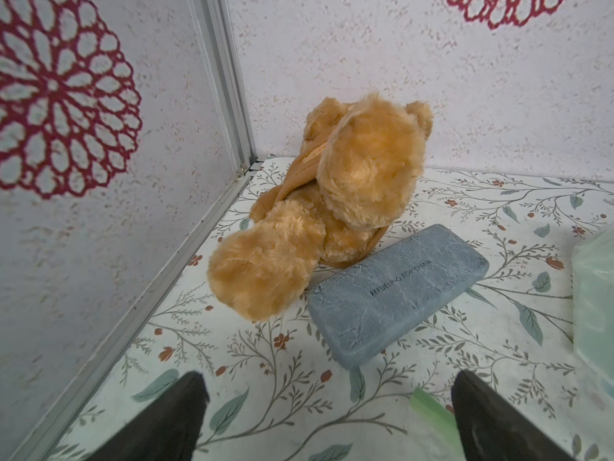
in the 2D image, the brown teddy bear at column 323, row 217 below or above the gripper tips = above
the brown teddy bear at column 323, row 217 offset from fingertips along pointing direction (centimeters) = 15.6
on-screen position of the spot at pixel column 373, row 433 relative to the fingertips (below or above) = below
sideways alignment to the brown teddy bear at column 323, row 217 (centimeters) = left by 1.1
